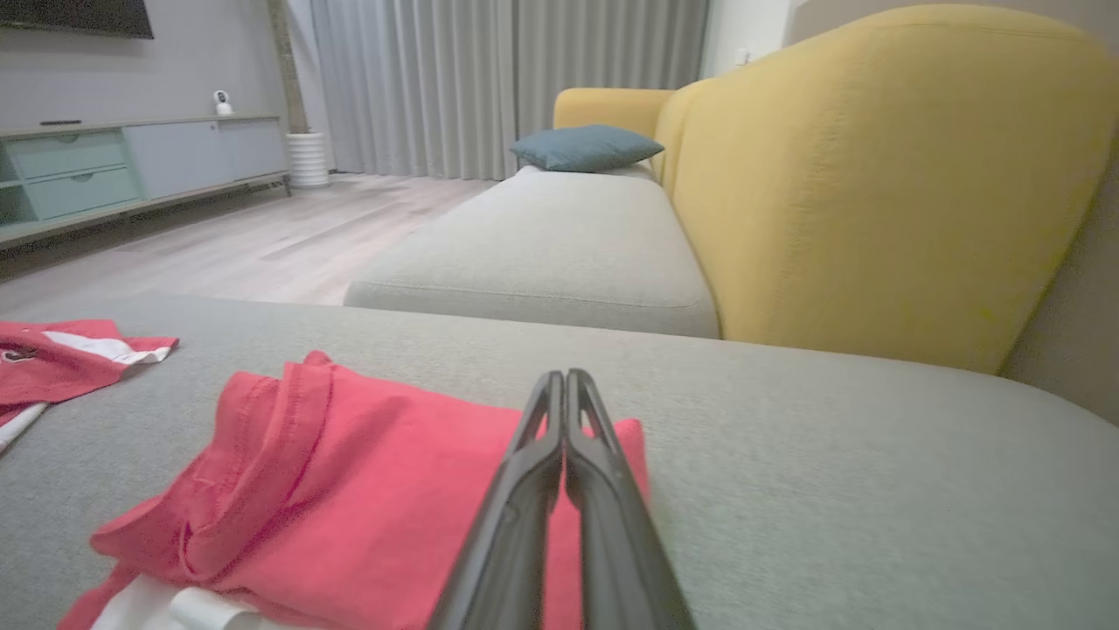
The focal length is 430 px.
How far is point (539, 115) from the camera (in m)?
3.376
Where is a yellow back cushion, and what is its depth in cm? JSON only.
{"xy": [892, 158], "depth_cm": 40.1}
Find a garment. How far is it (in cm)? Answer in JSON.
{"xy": [309, 521], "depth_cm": 16.5}
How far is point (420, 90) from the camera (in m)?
3.387
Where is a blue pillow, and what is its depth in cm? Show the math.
Position in the image: (596, 147)
Edge pixels: (518, 156), (656, 141)
Span in the image = sqrt((656 - 518)^2 + (156 - 141)^2) = 139 px
True span ≈ 53.2 cm
Depth = focal length * true span / span in the image = 430 * 53.2 / 139 = 164.6 cm
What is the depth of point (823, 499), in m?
0.225
